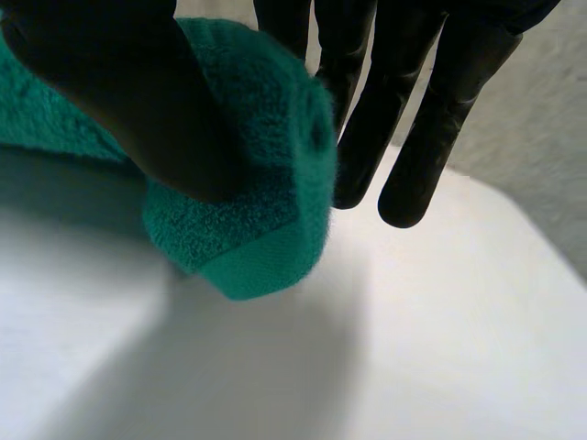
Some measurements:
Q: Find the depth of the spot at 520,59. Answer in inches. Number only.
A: 22.3
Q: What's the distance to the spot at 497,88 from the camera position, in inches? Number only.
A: 23.3
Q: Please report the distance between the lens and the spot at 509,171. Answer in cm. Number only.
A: 64.3
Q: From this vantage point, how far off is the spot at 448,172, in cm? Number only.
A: 63.4
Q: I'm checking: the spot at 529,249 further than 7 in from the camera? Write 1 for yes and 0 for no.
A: 1
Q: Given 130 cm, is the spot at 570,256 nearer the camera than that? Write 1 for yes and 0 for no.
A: 1
